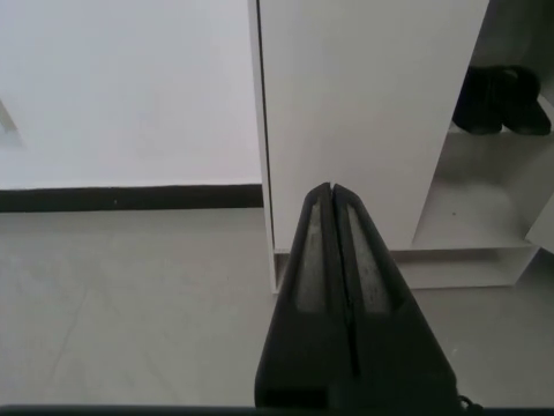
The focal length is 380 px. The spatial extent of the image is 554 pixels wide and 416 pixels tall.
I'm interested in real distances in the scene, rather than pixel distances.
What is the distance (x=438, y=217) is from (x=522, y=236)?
0.161m

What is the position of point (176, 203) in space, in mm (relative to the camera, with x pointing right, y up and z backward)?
(-254, 10, -976)

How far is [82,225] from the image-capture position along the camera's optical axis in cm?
96.5

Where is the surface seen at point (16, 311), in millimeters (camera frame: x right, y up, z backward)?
(-532, -212, -804)

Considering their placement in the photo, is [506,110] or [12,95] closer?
[506,110]

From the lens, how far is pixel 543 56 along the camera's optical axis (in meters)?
0.666

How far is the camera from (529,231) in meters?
0.678

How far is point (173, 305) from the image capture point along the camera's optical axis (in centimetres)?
79.3

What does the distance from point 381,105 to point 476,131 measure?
202mm

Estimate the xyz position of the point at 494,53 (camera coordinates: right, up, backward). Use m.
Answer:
(0.428, 0.303, -0.718)

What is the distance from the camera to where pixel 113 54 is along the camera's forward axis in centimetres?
73.6

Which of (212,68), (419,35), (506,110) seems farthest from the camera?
(212,68)

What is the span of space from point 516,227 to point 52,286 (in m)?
0.978

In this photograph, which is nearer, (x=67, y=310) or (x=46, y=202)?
(x=67, y=310)

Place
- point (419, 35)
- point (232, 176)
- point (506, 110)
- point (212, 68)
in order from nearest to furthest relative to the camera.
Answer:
1. point (419, 35)
2. point (506, 110)
3. point (212, 68)
4. point (232, 176)

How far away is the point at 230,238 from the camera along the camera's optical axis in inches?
36.01

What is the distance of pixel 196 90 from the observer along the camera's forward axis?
78.1 centimetres

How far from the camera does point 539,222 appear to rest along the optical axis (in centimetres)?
65.0

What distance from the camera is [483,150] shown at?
856 millimetres

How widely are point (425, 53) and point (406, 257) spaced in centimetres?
49.6

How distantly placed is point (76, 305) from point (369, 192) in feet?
2.107

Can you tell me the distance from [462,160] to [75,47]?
2.761 ft
